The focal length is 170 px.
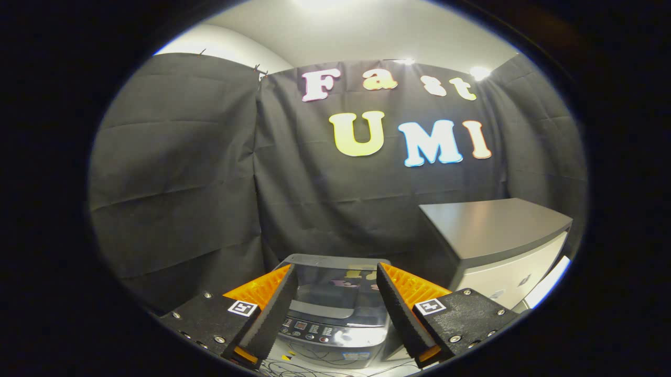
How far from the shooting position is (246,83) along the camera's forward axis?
797 millimetres

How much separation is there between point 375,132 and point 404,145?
0.20 meters

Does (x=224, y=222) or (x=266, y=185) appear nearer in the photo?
(x=224, y=222)

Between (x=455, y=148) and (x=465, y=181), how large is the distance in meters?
0.23

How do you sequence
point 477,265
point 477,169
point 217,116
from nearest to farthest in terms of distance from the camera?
point 477,265 < point 217,116 < point 477,169

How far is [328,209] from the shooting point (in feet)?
3.17

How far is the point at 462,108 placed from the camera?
0.78 metres

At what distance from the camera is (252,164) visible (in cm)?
89.9

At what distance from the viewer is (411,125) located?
2.918ft

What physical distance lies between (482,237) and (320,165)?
88.0cm

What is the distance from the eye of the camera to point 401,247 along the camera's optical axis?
0.93 meters

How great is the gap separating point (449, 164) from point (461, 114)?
430mm

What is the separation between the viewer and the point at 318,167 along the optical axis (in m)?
0.96

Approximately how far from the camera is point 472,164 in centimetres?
79.9

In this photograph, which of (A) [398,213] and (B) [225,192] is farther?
(A) [398,213]

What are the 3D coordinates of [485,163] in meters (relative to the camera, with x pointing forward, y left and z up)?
(0.768, -0.910, 0.233)

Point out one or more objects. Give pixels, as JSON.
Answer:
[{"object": "control panel", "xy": [309, 330]}, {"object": "small grey top-loading washing machine", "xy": [335, 308]}, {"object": "grey-topped white cabinet", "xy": [498, 235]}]

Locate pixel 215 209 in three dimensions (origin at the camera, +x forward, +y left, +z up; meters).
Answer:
(0.672, 0.609, -0.080)
